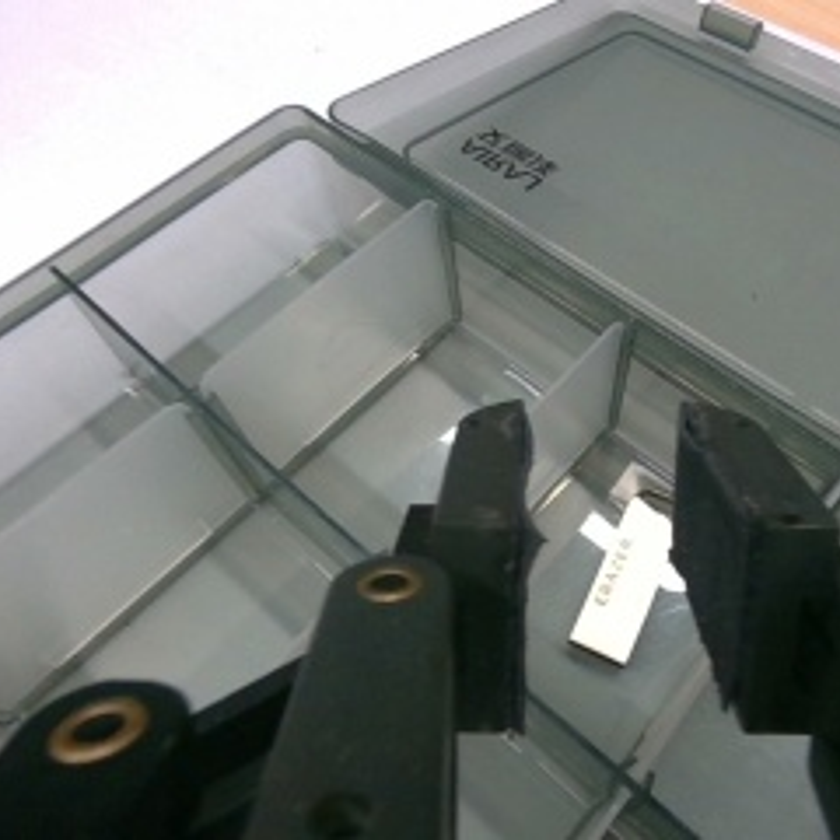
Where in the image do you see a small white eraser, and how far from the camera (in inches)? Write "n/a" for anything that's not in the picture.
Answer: <621, 600>, 6.0 inches
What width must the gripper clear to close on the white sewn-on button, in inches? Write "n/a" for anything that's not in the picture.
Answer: n/a
